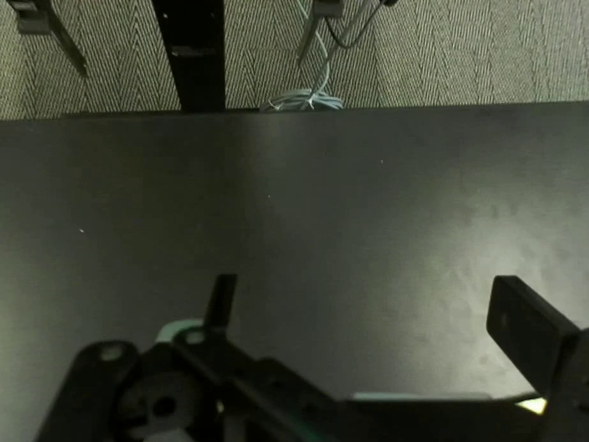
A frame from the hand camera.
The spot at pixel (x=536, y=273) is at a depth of 39.9 cm.
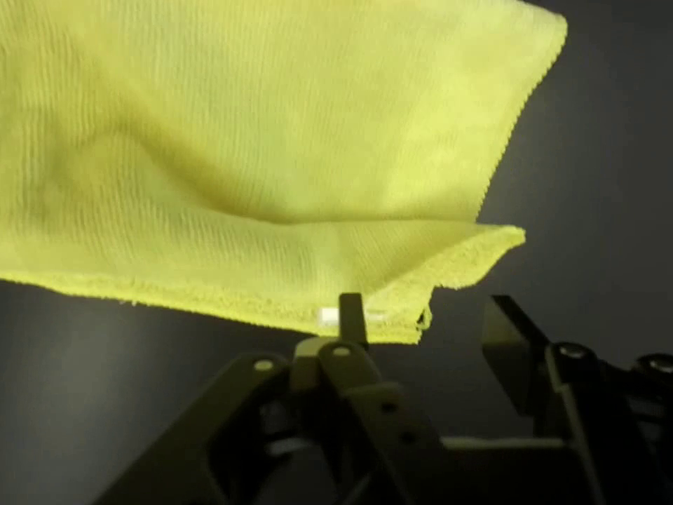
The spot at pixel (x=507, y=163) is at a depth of 22.4 cm.
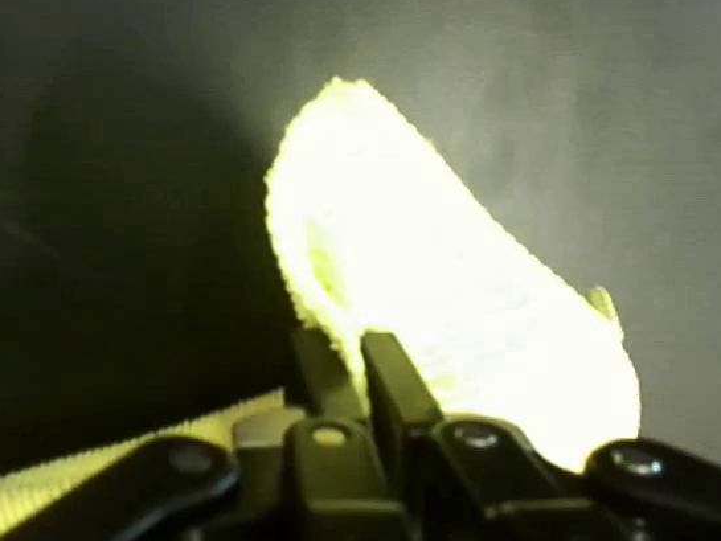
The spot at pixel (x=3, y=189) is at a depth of 18.7 cm.
